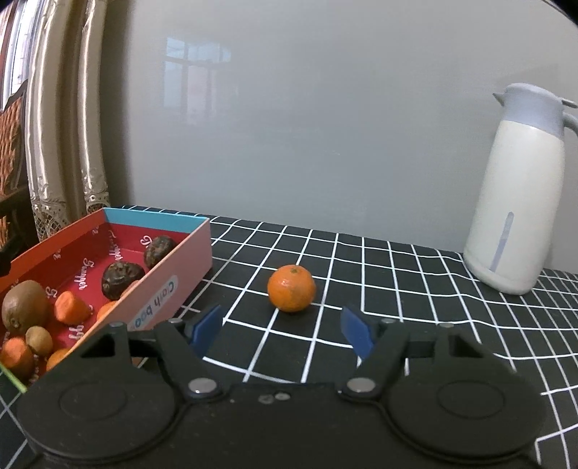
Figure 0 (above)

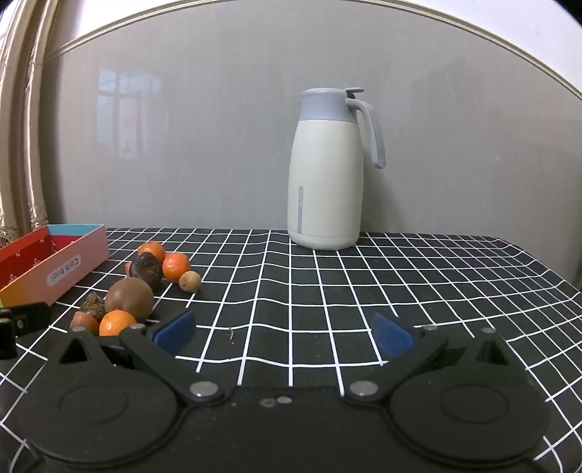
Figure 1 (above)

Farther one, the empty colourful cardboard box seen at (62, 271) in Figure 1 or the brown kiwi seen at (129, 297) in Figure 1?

empty colourful cardboard box

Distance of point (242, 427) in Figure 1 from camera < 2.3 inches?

Yes.

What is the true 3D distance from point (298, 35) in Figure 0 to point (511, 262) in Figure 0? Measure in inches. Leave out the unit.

17.0

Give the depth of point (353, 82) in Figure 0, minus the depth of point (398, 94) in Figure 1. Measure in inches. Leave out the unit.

-5.3

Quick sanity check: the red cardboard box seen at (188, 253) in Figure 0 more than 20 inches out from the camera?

No.

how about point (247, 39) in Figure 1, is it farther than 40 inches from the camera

No.

